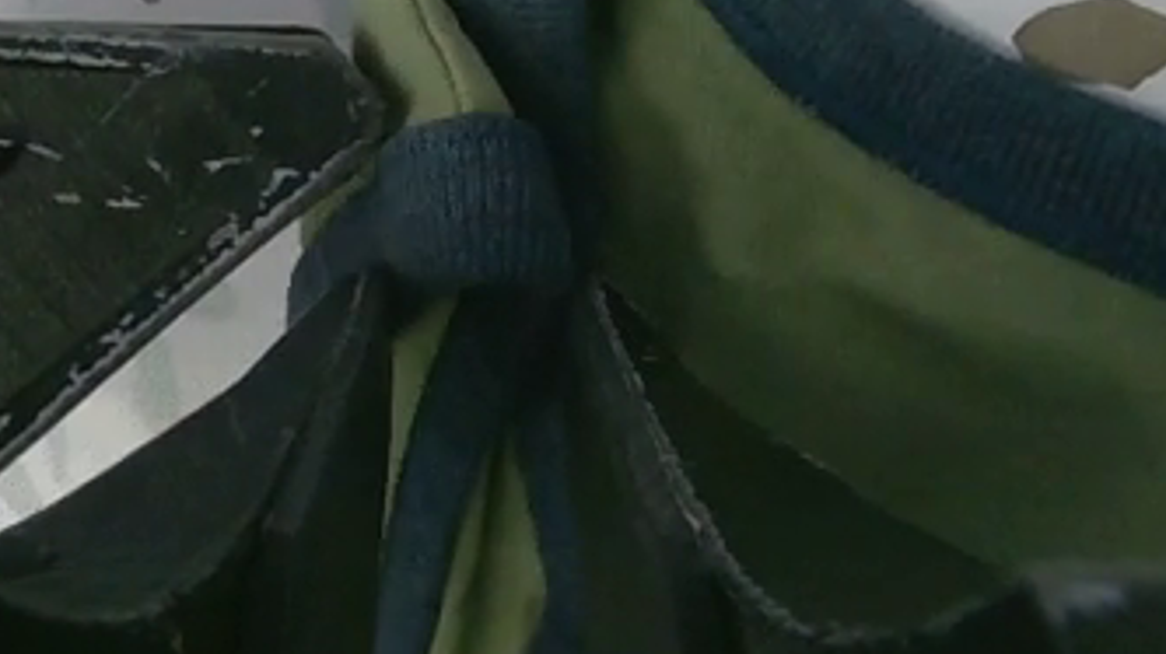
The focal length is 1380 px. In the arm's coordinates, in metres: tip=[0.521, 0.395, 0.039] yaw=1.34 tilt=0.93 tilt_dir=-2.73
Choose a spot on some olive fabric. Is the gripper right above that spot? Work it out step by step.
Olive fabric: at (1006, 295)
Where the gripper would land: (473, 306)
Gap right in the image ≈ 0.053 m
Gap up in the image ≈ 0.008 m
Image right, in the arm's axes = (cos(yaw), sin(yaw)) = (cos(1.34), sin(1.34)) = (0.229, 0.973)
Image up, in the arm's axes = (-sin(yaw), cos(yaw)) = (-0.973, 0.229)
Move = gap right × image right + gap up × image up = 0.053 × (0.229, 0.973) + 0.008 × (-0.973, 0.229) = (0.004, 0.053) m
Goal = tip + move = (0.521, 0.395) + (0.004, 0.053) = (0.525, 0.448) m
Distance to move = √(0.004² + 0.053²) = 0.053 m
Lined up (within 0.02 m)? 0.053 ≥ 0.02, so no
